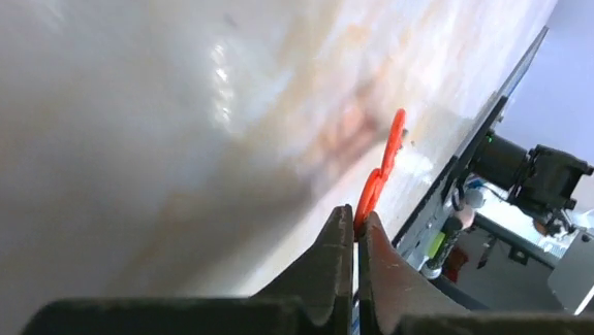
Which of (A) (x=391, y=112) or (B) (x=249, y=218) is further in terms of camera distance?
(A) (x=391, y=112)

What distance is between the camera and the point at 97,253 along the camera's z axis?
0.243ft

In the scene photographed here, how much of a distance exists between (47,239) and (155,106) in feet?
0.07

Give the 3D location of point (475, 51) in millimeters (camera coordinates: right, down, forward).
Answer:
(109, -71, 260)

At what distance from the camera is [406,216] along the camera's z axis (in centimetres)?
40.4

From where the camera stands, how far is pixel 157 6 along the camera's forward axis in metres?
0.06

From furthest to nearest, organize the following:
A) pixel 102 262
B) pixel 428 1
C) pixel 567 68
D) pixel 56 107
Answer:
pixel 567 68
pixel 428 1
pixel 102 262
pixel 56 107

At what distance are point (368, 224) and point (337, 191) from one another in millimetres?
42

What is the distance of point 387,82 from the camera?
15.0 cm

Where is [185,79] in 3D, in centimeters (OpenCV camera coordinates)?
(-1.6, -1.3, 6.9)

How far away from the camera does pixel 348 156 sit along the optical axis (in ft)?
0.52

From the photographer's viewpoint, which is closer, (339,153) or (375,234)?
(375,234)

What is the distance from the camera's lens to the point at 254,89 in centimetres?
8.6

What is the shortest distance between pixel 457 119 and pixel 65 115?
1.080ft

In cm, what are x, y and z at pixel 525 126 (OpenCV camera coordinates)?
(46.9, -8.5, 86.5)

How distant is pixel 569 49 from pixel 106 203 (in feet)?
2.79

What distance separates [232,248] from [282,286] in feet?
0.11

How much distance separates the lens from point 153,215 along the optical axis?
0.08 metres

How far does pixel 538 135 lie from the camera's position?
0.86 meters

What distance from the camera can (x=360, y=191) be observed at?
0.20 metres

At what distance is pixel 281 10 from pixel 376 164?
0.411ft

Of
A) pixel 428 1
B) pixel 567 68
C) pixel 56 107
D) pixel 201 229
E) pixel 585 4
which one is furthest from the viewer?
pixel 567 68

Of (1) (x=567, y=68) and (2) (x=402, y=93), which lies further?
(1) (x=567, y=68)
